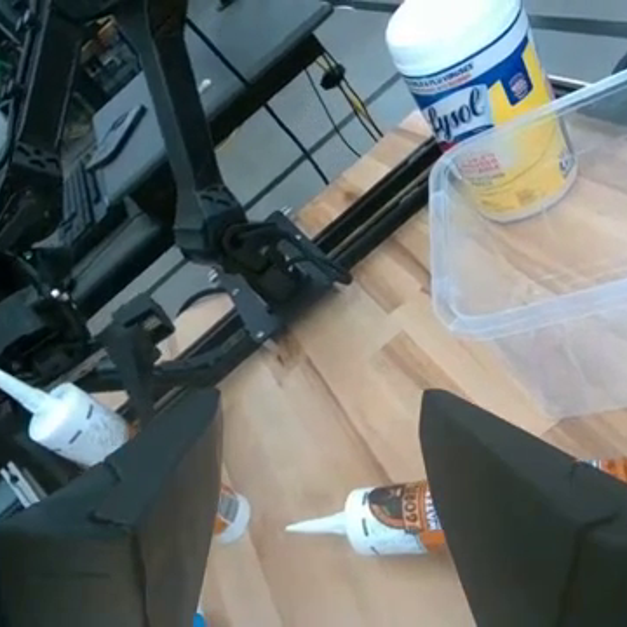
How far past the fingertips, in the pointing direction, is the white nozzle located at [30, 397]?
Something like 10.4in.
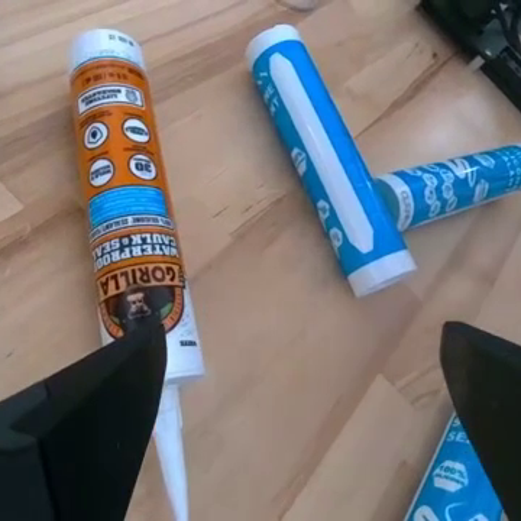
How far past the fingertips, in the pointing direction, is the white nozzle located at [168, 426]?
Something like 3.7in.
